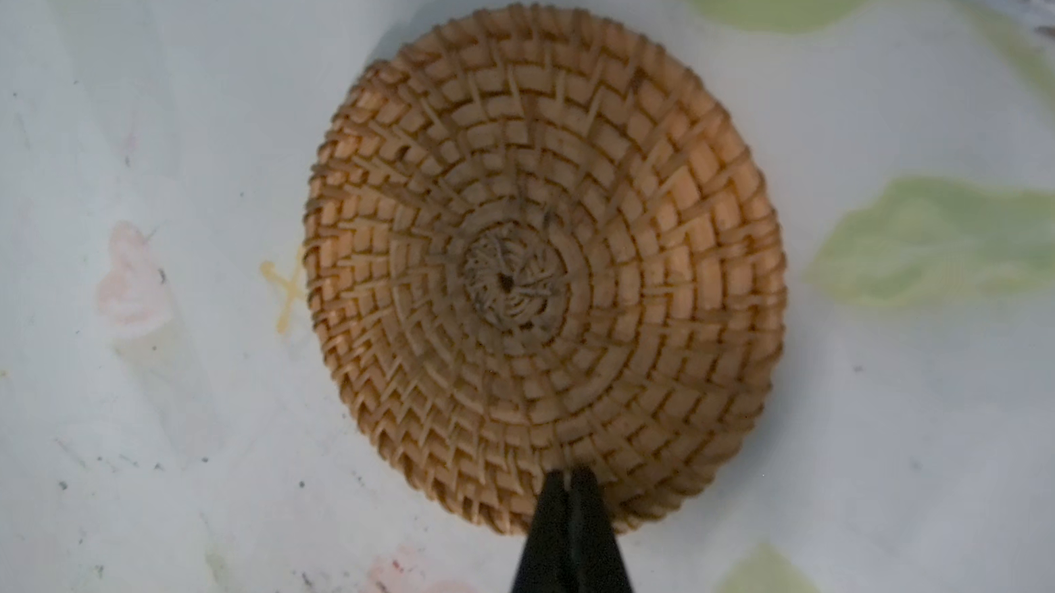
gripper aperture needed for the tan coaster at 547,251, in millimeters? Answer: 103 mm or so.
